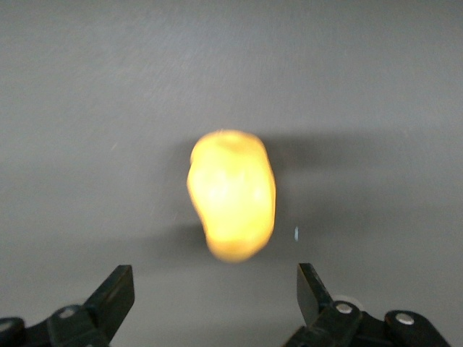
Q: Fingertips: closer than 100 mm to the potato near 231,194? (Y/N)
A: Y
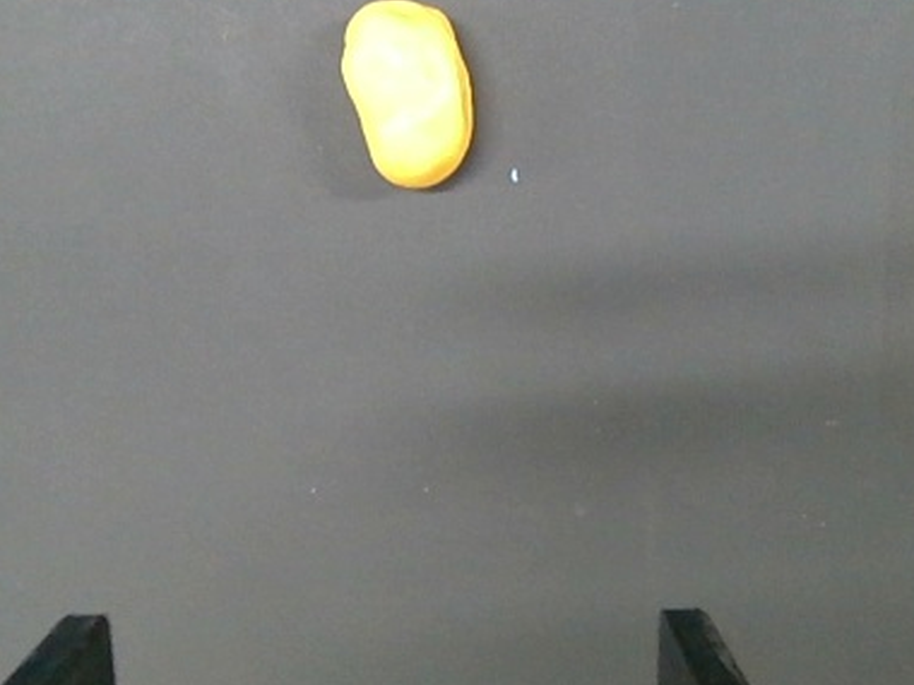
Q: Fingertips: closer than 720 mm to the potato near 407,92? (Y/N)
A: Y
